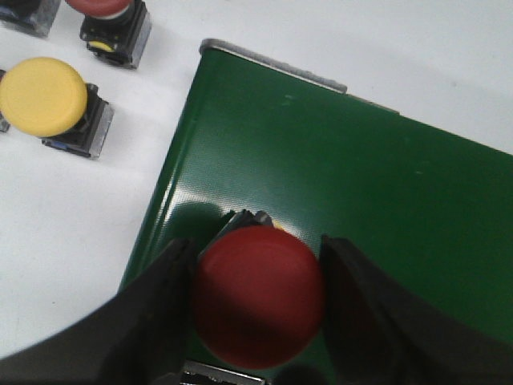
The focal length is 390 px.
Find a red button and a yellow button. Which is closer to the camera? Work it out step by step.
Red button: at (259, 286), depth ≈ 10.7 cm
Yellow button: at (43, 92), depth ≈ 18.3 cm
Depths: 10.7 < 18.3
Answer: red button
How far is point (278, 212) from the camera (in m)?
0.20
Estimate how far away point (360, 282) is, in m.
0.09
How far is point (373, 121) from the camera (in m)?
0.21
